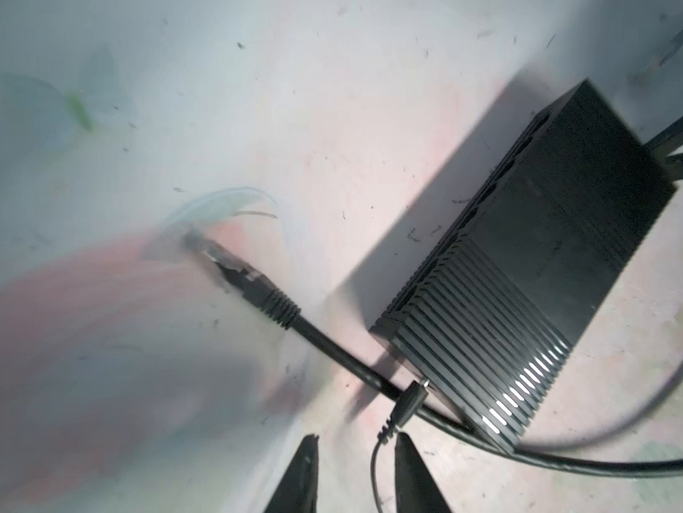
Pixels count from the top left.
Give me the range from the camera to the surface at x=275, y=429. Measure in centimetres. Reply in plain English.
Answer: About 11.9 centimeters from the camera.
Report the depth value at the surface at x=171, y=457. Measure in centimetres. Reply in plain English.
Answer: Roughly 11.3 centimeters.
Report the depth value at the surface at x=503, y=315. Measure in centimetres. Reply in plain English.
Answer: I'd estimate 11.4 centimeters.
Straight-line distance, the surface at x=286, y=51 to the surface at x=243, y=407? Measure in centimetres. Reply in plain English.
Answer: 14.9 centimeters
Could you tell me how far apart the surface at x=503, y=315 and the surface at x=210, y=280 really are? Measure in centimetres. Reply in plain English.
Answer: The distance is about 12.3 centimeters.
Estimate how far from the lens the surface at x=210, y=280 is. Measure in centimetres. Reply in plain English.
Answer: Maybe 12.4 centimeters.
